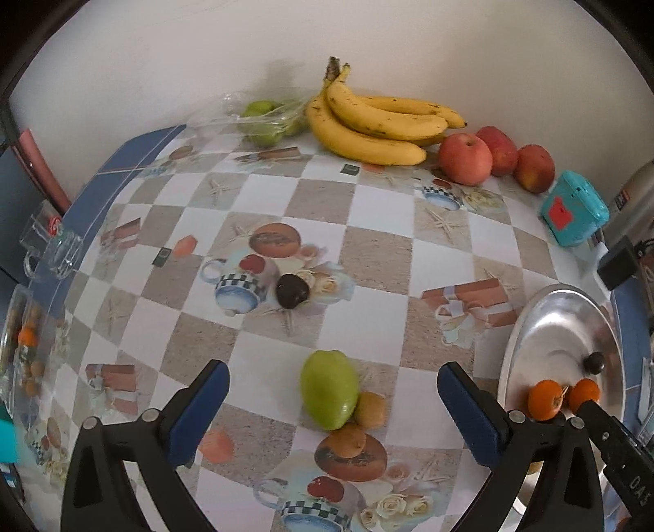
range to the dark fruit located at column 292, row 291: 19 cm
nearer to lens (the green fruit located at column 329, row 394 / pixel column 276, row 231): the green fruit located at column 329, row 394
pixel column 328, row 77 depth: 25 cm
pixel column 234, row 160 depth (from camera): 30 cm
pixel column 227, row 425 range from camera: 16 cm
